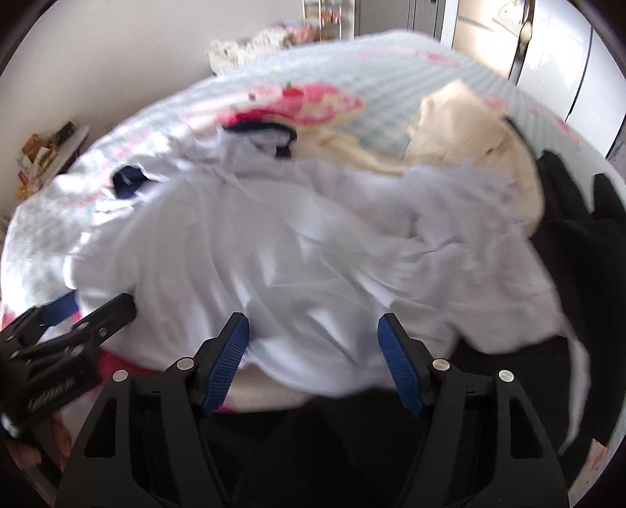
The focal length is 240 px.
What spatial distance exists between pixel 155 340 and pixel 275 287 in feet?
0.264

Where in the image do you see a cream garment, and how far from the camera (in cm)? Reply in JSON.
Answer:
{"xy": [470, 125], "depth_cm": 22.8}

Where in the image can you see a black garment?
(579, 242)

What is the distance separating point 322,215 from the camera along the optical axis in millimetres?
138

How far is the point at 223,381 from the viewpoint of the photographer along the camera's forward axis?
7.5cm

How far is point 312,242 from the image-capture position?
0.131m

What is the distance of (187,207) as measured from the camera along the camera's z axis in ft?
0.467

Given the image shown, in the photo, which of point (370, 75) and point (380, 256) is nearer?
point (380, 256)

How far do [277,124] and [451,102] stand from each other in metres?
0.262

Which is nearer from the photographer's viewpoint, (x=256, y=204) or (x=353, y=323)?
(x=353, y=323)

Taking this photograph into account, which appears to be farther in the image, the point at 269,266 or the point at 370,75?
the point at 370,75

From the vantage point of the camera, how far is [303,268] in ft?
0.411

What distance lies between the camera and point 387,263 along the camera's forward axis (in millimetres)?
124

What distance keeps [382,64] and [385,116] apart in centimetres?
25.7

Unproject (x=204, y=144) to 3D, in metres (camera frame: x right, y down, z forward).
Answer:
(-0.091, -0.094, 0.177)

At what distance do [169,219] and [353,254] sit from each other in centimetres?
12.0

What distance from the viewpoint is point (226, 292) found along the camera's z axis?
0.122 m

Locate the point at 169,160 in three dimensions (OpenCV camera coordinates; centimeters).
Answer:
(-12.2, -8.2, 17.1)

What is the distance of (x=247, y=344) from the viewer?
0.111 m
